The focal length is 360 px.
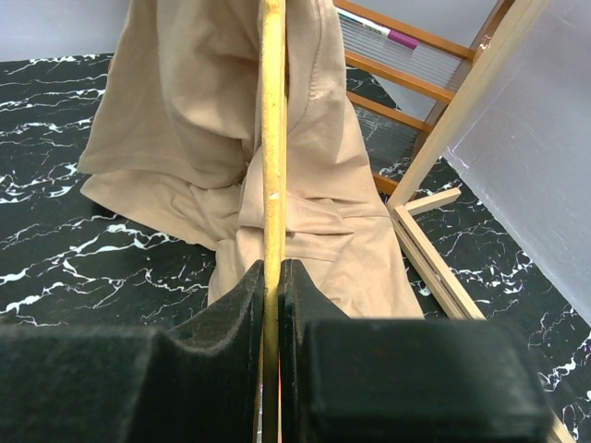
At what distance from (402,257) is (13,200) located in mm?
484

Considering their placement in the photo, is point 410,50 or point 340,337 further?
point 410,50

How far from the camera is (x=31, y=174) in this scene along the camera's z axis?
0.447 meters

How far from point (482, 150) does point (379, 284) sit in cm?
31.2

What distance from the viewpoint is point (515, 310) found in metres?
0.473

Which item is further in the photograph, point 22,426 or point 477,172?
point 477,172

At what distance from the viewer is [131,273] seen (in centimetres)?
40.1

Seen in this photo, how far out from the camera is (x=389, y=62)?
18.60 inches

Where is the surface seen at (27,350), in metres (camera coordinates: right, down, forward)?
(-0.024, 0.011, 0.031)

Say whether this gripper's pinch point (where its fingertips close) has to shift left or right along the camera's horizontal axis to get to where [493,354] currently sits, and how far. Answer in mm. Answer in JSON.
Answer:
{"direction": "right", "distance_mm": 25}

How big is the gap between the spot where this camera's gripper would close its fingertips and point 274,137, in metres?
0.059

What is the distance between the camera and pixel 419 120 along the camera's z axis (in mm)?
618

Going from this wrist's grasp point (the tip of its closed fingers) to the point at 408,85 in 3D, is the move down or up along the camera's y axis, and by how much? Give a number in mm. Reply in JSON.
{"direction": "up", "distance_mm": 186}

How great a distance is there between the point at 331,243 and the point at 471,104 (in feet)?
0.625

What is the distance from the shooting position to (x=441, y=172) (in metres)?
0.600

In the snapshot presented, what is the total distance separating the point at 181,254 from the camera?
1.397 ft

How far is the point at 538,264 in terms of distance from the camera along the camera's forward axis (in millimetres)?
525

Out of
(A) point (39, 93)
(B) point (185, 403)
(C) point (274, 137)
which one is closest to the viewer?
(B) point (185, 403)

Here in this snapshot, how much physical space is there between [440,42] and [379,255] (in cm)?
31.8

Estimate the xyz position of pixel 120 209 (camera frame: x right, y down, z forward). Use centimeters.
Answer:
(-21.2, -1.9, 43.6)

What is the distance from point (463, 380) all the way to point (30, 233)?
48.8 cm

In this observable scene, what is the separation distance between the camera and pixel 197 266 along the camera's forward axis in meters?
0.421

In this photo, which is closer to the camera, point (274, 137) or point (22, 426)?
point (22, 426)

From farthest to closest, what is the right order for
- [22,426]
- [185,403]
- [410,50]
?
[410,50], [185,403], [22,426]

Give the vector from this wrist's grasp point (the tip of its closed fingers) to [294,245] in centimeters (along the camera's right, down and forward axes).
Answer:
(0.6, 0.3, 21.1)

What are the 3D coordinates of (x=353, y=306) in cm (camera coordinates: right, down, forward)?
(6.3, 9.0, 40.0)
